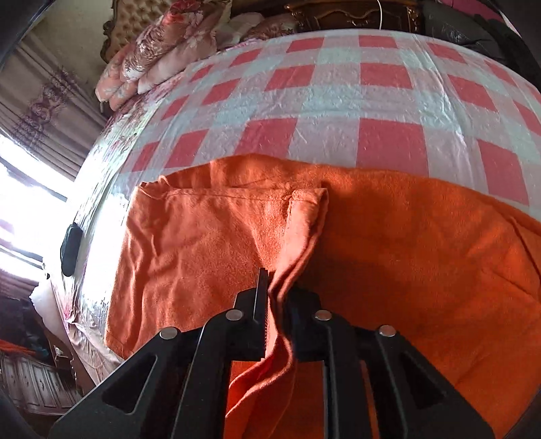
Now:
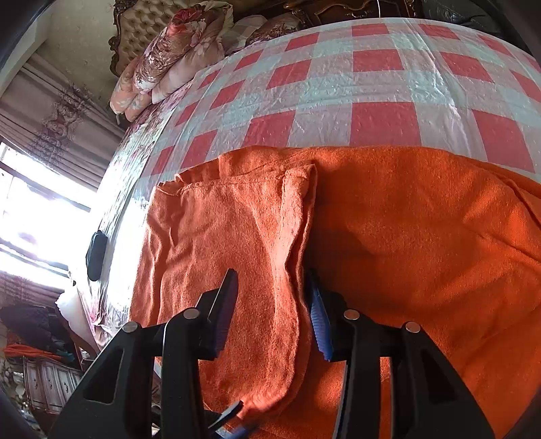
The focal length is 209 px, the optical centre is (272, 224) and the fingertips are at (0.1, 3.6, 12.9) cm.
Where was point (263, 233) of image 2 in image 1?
[264, 256]
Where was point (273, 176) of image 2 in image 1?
[279, 196]
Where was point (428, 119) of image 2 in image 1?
[435, 145]
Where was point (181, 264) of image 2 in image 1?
[165, 278]
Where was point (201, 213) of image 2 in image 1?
[189, 224]
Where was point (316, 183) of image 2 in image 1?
[327, 210]
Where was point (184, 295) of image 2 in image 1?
[169, 313]
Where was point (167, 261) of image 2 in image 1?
[149, 272]
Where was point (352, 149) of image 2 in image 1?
[368, 174]
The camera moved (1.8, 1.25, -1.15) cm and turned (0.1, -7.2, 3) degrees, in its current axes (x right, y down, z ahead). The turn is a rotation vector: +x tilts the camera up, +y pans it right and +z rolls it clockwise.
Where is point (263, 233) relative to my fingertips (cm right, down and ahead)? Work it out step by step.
Match in image 1: (264, 256)
Lens distortion: small
With the camera's turn undone = (264, 256) rotated by (-0.1, 7.2, -3) degrees = (292, 256)
Shift in x = 292 - 263 = 29 px
Pixels from centre = 292 - 272 = 20 px
Depth = (focal length * move right - pixels from centre * move ahead) / shift = (209 * 1.8 - 20 * (-1.15)) / 29 = (376.2 - (-23)) / 29 = 399.2 / 29 = 13.8 cm
Right of the camera = (x - centre x) * depth / focal length = (263 - 272) * 13.8 / 209 = -0.6 cm
Down from the camera = (y - centre y) * depth / focal length = (233 - 224) * 13.8 / 209 = 0.6 cm
From the fingertips = (right, down, depth) - fingertips = (-0.6, 0.6, 13.8) - (0.1, 3.6, 12.9) = (-0.7, -3.0, 0.9) cm
If I closed now, would that point be between the fingertips? no
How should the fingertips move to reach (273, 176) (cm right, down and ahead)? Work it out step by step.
Match in image 1: (279, 196)
Lens distortion: small
With the camera's turn undone = (279, 196) rotated by (-0.1, 7.2, -3) degrees = (304, 195)
Shift in x = 304 - 273 = 31 px
Pixels from centre = 304 - 272 = 32 px
Depth = (focal length * move right - pixels from centre * move ahead) / shift = (209 * 1.8 - 32 * (-1.15)) / 31 = (376.2 - (-36.8)) / 31 = 413 / 31 = 13.3 cm
Right of the camera = (x - centre x) * depth / focal length = (273 - 272) * 13.3 / 209 = 0.1 cm
Down from the camera = (y - centre y) * depth / focal length = (176 - 224) * 13.3 / 209 = -3.1 cm
From the fingertips = (right, down, depth) - fingertips = (0.1, -3.1, 13.3) - (0.1, 3.6, 12.9) = (0.0, -6.7, 0.4) cm
If I closed now, would that point be between the fingertips? no
